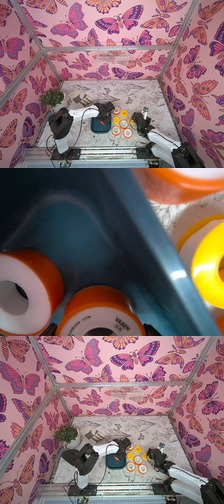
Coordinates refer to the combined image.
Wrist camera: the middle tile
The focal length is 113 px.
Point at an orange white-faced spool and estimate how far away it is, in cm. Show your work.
Position in the image: (98, 319)
Edges: (57, 327), (143, 327)
Size in pixels = 143 - 57 = 86 px
True size ~ 5.9 cm
Distance = focal length * true size / size in pixels = 113 * 5.9 / 86 = 7.8 cm
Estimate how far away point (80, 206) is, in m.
0.09
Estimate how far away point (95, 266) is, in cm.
10.3
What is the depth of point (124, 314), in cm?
7.5
